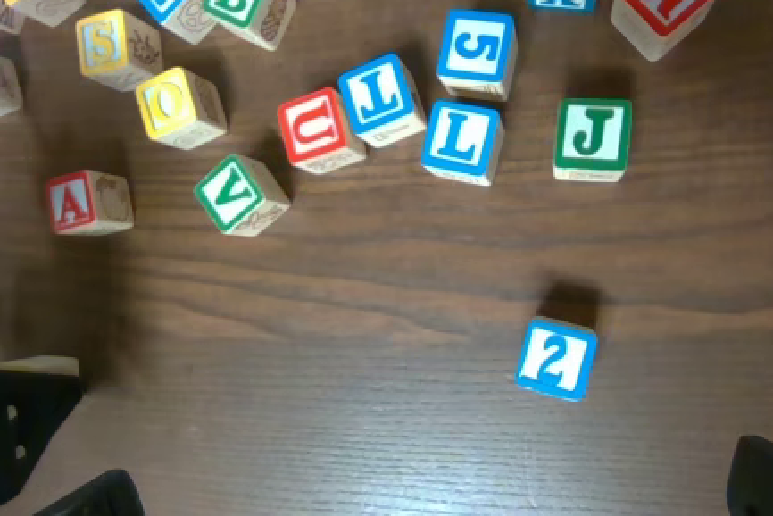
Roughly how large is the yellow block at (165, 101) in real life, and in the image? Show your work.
Physical size ≈ 2.9 cm
Edges: (157, 77), (175, 129)
Apparent size = √((175 − 157)² + (129 − 77)²) = 55 px
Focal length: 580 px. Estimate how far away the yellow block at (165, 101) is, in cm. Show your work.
Distance = focal length × physical size / apparent size = 580 × 2.9 / 55 = 30.6 cm
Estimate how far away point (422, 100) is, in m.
0.291
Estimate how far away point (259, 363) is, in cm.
31.8
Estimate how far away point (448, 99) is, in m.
0.287
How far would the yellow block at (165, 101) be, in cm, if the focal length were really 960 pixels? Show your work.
Distance = focal length × physical size / apparent size = 960 × 2.9 / 55 = 50.6 cm
